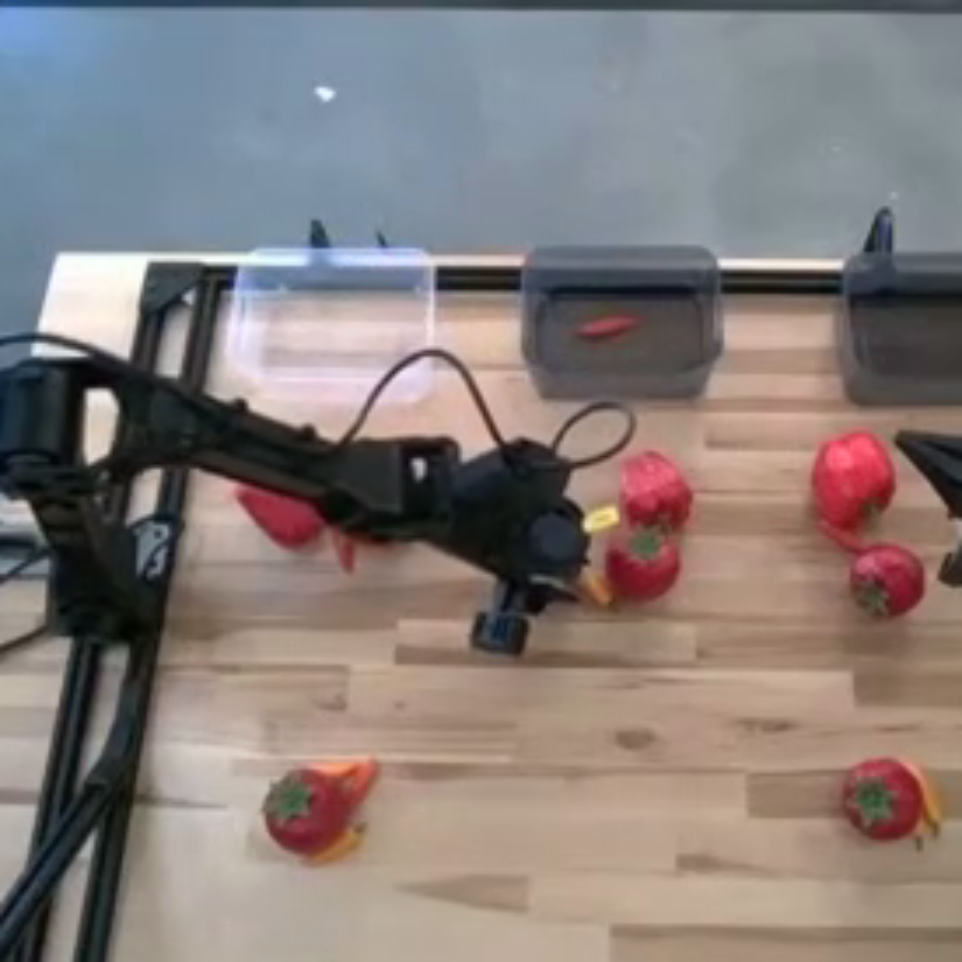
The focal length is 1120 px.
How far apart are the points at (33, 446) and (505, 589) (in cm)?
41.6
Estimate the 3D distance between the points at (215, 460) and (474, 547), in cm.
25.1
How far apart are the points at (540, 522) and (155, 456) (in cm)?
32.9
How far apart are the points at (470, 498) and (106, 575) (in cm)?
30.1
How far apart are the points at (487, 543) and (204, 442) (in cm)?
27.9
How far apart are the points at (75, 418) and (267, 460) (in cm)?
12.3
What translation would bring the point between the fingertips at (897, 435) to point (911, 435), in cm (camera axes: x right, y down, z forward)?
0.9, 0.0, -0.7
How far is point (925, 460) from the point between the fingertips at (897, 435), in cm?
3.1
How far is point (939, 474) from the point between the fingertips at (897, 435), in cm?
4.6
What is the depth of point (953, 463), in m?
0.897
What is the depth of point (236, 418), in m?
0.751
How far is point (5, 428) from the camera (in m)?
0.684
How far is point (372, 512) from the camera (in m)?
0.832
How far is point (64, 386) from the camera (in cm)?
70.6
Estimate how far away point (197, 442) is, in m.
0.716
